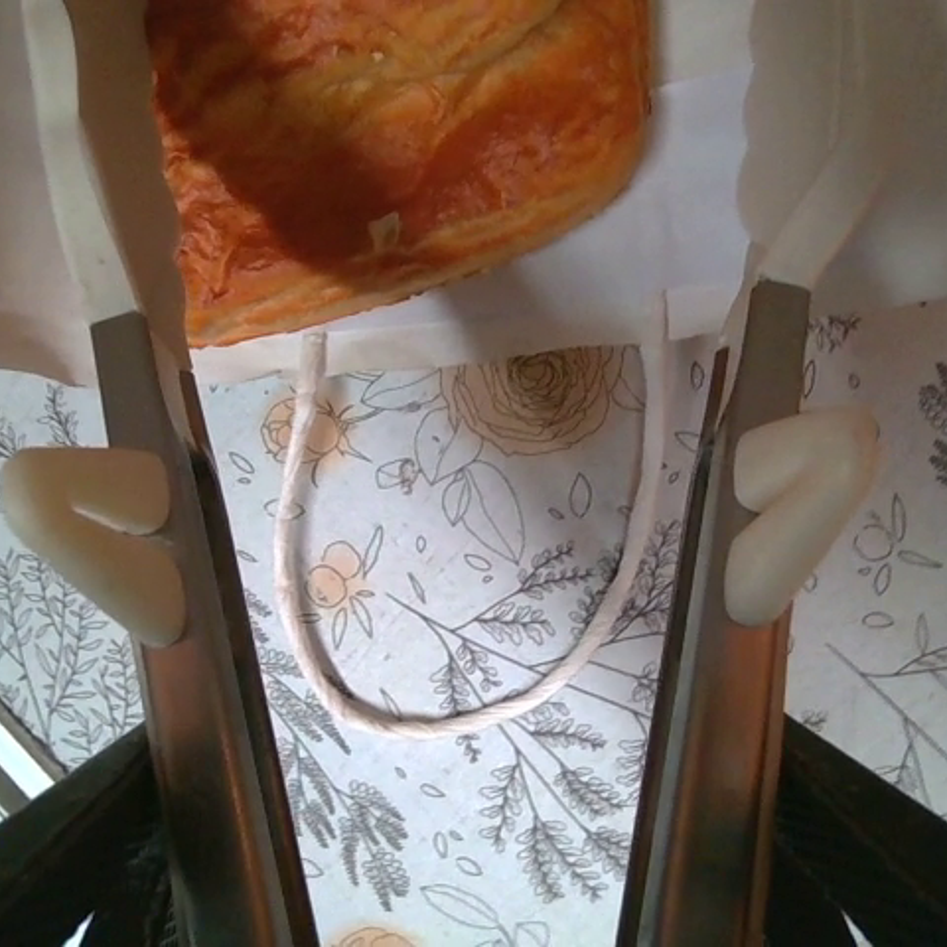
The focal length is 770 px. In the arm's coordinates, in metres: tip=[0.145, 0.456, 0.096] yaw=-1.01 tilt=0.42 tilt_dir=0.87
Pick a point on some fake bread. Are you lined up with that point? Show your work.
Fake bread: pixel (381, 139)
Spot straight below the gripper: (506, 593)
Offset right in the image ≈ -0.020 m
Offset up in the image ≈ 0.094 m
Image right, in the arm's axes = (cos(yaw), sin(yaw)) = (cos(-1.01), sin(-1.01)) = (0.532, -0.847)
Image up, in the arm's axes = (-sin(yaw), cos(yaw)) = (0.847, 0.532)
Move = offset right · image right + offset up · image up = -0.020 · (0.532, -0.847) + 0.094 · (0.847, 0.532) = (0.069, 0.067) m
New position = tip + move = (0.145, 0.456) + (0.069, 0.067) = (0.214, 0.523) m
Length of the move = √(0.069² + 0.067²) = 0.096 m
Lined up (within 0.02 m)? 0.096 ≥ 0.02, so no
